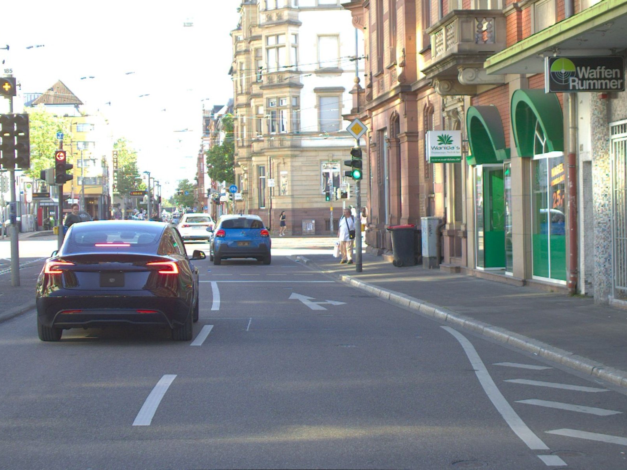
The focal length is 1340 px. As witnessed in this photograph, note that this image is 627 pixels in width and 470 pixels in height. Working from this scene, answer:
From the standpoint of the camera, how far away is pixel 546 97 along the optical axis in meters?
23.2

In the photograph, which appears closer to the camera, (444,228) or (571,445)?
(571,445)

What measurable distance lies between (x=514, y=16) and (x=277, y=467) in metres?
19.3

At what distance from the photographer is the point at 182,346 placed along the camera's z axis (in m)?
15.6

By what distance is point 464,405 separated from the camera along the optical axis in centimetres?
1081

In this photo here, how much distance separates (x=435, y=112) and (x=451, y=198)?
3109mm

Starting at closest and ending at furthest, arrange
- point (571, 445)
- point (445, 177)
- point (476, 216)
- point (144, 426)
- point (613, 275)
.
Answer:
point (571, 445), point (144, 426), point (613, 275), point (476, 216), point (445, 177)

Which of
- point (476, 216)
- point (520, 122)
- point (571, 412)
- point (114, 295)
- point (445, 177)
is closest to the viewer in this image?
point (571, 412)

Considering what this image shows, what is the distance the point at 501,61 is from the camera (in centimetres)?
2183

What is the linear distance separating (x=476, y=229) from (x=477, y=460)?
22231mm

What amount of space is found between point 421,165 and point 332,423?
87.9 ft

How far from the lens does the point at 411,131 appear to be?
39226 mm

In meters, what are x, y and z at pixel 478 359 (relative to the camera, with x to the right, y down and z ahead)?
(1.75, 1.32, 14.29)

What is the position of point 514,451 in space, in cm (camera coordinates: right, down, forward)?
(130, 139, 868)

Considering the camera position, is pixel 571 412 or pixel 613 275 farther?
pixel 613 275

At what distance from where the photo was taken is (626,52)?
19.1 meters

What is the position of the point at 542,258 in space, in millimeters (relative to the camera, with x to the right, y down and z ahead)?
(4270, 435, 25117)

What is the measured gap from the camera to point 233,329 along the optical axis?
18.1 metres

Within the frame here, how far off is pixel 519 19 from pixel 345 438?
18167 millimetres

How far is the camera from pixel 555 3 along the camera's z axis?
78.6 feet

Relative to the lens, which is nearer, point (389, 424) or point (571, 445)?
point (571, 445)

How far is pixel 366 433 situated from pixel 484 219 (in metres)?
20.2

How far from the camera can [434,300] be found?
2240 centimetres
